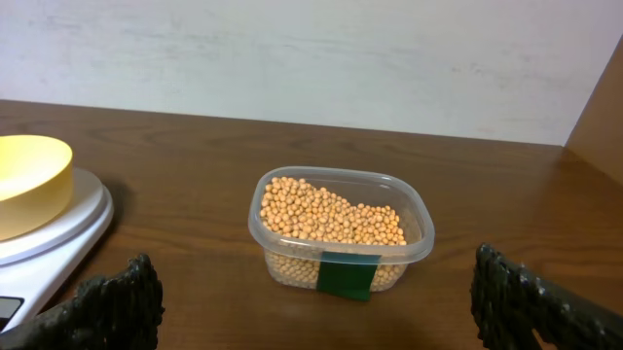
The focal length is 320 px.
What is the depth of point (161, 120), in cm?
57.6
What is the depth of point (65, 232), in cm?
27.8
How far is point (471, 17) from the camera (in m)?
0.530
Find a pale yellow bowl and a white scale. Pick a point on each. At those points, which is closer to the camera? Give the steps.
Pale yellow bowl: at (35, 156), depth: about 30.8 cm
White scale: at (42, 254), depth: about 26.8 cm
Depths: 26.8 < 30.8
Answer: white scale
